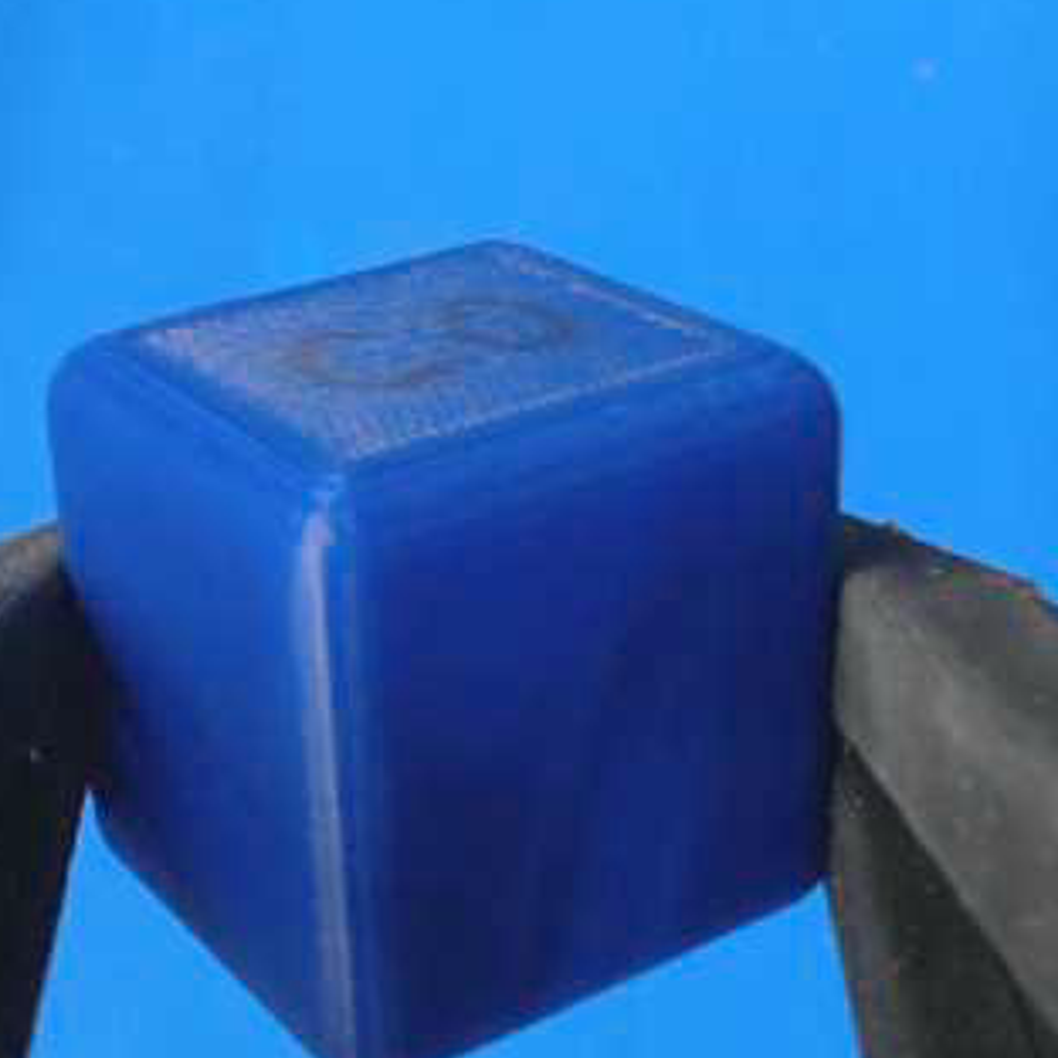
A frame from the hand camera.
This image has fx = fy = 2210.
I'm wondering whether the block at column 449, row 645 is less wide than 6 centimetres. (yes/no)
Answer:
yes
Give me the depth of the block at column 449, row 645. (in centimeters) Reply in plain English.
Answer:
I'd say 11.6 centimetres.
